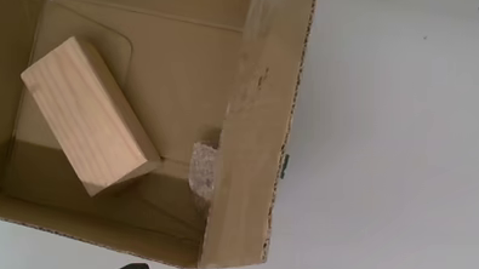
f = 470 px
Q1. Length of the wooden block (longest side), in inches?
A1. about 5.1 inches

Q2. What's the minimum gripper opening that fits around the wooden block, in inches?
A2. about 2.6 inches

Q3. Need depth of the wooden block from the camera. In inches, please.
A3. about 15.7 inches

